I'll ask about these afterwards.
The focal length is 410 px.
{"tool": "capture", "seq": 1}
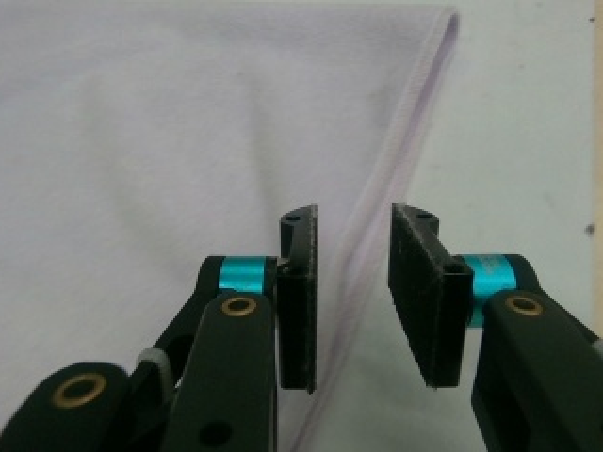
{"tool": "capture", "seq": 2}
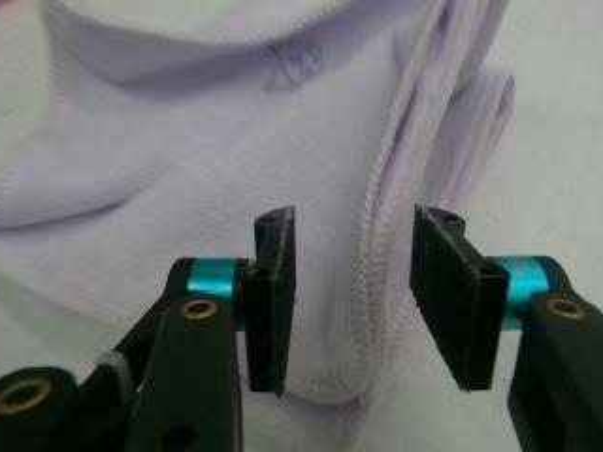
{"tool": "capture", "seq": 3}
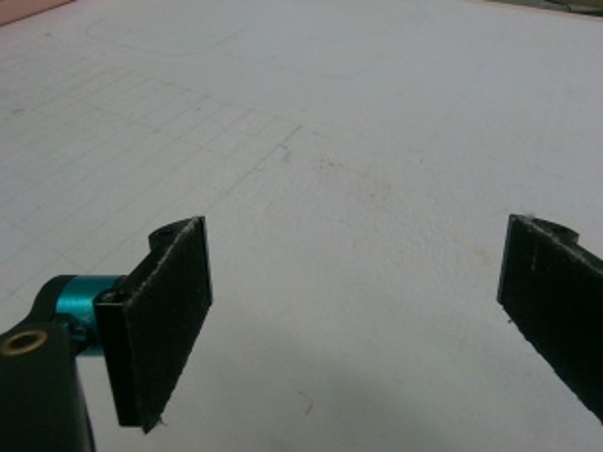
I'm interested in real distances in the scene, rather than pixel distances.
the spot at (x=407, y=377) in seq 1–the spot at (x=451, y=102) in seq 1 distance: 11.8 centimetres
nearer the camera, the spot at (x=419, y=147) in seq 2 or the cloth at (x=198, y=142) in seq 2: The spot at (x=419, y=147) in seq 2
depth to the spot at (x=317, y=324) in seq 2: 13.7 centimetres
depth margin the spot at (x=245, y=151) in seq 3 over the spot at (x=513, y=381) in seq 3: 10.0 centimetres
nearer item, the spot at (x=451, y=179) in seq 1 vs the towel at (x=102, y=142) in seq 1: The spot at (x=451, y=179) in seq 1
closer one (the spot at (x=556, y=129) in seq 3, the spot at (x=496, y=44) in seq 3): The spot at (x=556, y=129) in seq 3
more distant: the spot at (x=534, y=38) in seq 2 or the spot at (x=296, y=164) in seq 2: The spot at (x=534, y=38) in seq 2
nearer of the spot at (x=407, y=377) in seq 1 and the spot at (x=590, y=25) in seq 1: The spot at (x=407, y=377) in seq 1
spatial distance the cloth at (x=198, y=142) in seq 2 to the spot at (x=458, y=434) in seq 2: 17.2 centimetres
